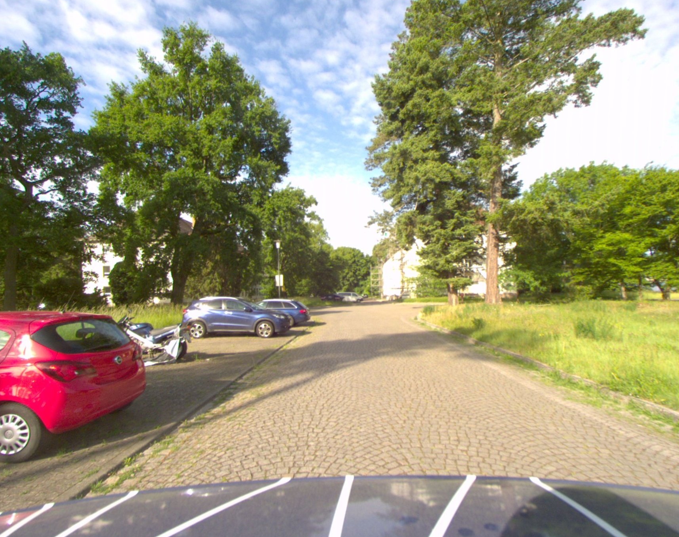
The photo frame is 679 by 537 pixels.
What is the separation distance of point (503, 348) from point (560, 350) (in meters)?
1.45

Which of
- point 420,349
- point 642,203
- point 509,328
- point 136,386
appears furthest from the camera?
point 642,203

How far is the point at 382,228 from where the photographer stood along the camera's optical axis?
29.9 meters

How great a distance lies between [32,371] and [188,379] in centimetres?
416

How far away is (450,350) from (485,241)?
21814mm

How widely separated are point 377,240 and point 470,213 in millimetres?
7780

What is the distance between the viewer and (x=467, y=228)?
24.4 metres

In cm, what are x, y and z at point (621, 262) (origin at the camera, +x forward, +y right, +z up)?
(2811, 2257, 44)

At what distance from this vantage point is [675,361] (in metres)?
6.86

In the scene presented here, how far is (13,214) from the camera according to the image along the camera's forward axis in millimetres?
23530

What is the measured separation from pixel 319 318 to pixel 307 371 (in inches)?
683

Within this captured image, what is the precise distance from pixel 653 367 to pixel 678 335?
15.0 ft

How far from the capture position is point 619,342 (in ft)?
28.7

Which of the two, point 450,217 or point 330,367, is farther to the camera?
point 450,217

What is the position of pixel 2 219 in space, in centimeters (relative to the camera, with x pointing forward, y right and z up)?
(2033, -1816, 259)

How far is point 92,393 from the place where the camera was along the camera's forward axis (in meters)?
4.04

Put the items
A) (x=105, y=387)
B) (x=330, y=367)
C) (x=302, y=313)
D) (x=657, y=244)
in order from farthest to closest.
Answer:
(x=657, y=244), (x=302, y=313), (x=330, y=367), (x=105, y=387)

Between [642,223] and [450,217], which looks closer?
[450,217]

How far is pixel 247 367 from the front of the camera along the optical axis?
8642 mm

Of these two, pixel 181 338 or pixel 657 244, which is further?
pixel 657 244

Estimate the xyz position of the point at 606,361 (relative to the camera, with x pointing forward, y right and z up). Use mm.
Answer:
(6979, 5424, -1872)

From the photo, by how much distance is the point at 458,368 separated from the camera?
7808 mm

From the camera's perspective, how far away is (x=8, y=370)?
363 cm
